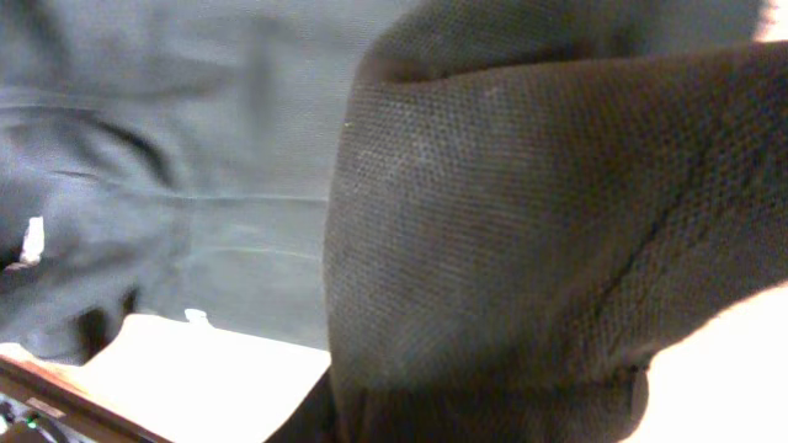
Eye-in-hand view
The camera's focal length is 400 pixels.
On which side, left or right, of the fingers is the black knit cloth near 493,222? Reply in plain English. For alignment with the black knit cloth near 493,222, the direction of travel is right.
